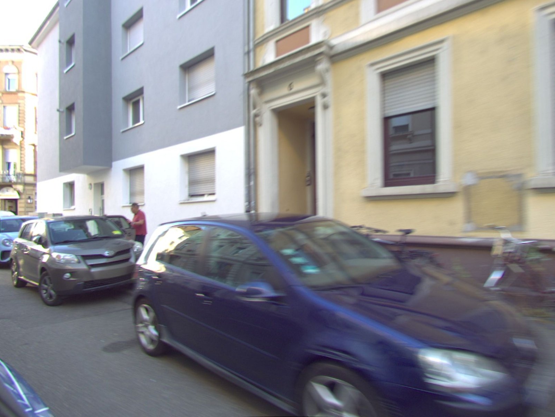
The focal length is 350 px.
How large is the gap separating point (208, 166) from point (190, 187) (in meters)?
1.06

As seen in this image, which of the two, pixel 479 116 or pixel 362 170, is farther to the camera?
pixel 362 170

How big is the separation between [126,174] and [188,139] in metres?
4.55

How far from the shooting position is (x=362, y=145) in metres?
6.24

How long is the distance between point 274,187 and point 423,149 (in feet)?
15.9

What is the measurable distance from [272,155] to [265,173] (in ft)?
1.42

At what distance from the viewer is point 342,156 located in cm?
656

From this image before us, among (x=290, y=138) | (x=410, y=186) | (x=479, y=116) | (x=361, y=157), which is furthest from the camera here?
(x=290, y=138)

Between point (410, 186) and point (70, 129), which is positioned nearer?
point (410, 186)

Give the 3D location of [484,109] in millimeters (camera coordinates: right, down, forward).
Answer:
(2960, -1368, 4851)

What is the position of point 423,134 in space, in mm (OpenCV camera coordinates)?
(4268, -2090, 9962)

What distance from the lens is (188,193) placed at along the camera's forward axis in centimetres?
1047

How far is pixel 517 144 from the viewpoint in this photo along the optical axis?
458cm

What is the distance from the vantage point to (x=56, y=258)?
602 cm

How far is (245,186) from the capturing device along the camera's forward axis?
326 inches

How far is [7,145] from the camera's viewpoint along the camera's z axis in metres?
32.4

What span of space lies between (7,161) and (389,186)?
3785 centimetres

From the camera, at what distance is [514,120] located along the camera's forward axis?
462 centimetres

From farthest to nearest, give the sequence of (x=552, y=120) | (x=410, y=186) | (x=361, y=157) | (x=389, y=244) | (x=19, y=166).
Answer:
(x=19, y=166) → (x=361, y=157) → (x=410, y=186) → (x=552, y=120) → (x=389, y=244)

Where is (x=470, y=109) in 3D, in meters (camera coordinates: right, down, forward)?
(2.85, -1.41, 5.01)

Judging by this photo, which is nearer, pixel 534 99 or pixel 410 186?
pixel 534 99

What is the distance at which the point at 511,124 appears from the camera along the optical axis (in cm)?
464

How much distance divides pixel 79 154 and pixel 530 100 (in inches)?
548
